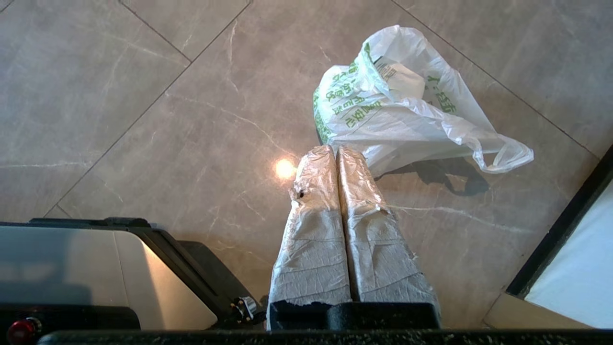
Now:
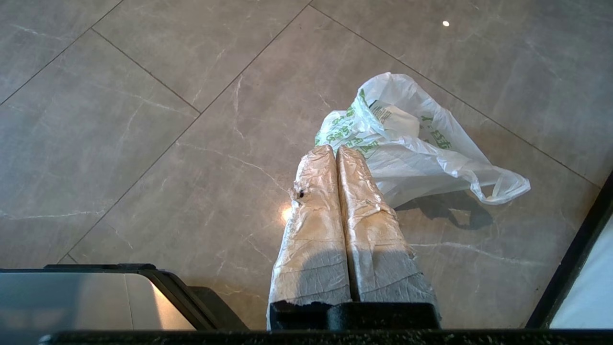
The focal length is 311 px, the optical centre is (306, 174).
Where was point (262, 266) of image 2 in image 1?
[254, 223]
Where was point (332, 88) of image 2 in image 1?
[333, 40]
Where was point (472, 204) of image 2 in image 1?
[469, 171]
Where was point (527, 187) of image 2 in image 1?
[531, 157]
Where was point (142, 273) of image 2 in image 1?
[132, 231]
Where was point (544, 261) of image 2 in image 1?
[533, 229]
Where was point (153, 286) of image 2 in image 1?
[143, 245]
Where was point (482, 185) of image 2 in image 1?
[484, 153]
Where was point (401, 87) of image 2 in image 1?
[409, 43]
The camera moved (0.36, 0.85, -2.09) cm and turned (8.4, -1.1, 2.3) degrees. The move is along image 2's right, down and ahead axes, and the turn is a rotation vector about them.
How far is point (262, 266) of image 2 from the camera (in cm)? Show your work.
Match in image 1: (254, 223)
Lens distortion: small
Without the rotation = (254, 223) rotated by (-8.4, 1.1, -2.3) degrees = (261, 273)
Shift in y = 273 - 266 = 7 px, too small to triangulate
Depth by eye ≈ 65.0 cm
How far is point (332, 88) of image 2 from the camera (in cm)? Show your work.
Match in image 1: (333, 40)
Lens distortion: small
Without the rotation = (333, 40) rotated by (-8.4, 1.1, -2.3) degrees = (333, 90)
Shift in y = 90 - 88 = 2 px, too small to triangulate
Depth by eye ≈ 76.9 cm
